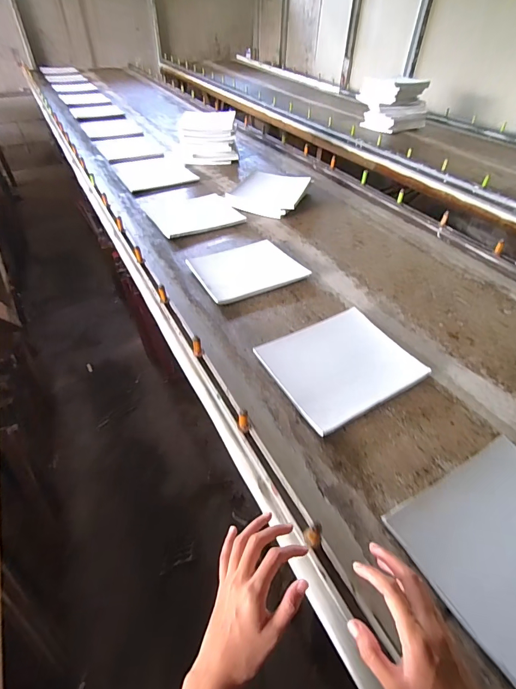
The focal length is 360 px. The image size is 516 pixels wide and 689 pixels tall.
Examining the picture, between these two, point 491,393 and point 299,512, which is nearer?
point 299,512

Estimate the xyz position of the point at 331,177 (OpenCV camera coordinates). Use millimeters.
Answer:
(298, -680, 1440)

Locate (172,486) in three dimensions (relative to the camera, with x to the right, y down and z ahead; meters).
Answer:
(-0.321, 0.528, 1.331)

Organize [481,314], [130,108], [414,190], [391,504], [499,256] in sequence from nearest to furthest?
[391,504]
[481,314]
[499,256]
[414,190]
[130,108]

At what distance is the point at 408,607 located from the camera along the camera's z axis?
0.314m

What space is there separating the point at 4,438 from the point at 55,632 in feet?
1.949

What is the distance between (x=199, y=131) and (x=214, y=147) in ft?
0.263

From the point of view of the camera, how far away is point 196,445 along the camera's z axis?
151.5 centimetres

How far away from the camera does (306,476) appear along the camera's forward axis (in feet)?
1.823

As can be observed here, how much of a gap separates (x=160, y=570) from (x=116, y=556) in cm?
15.4

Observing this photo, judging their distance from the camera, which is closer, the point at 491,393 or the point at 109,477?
the point at 491,393

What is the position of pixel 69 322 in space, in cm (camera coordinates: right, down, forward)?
(-113.4, -13.1, 213.9)

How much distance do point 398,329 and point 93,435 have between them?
4.265ft

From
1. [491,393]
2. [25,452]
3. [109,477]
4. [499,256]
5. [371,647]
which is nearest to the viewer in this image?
[371,647]

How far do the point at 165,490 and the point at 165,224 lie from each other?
940mm

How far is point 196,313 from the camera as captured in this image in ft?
2.702

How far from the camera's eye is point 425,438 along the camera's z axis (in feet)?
2.007

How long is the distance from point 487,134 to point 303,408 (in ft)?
7.009

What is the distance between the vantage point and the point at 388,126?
1.908m

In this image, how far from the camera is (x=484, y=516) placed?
51.3 cm

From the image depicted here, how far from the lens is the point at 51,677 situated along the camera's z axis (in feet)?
3.316

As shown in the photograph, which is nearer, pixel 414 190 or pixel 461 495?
pixel 461 495

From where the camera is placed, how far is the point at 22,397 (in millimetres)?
1171
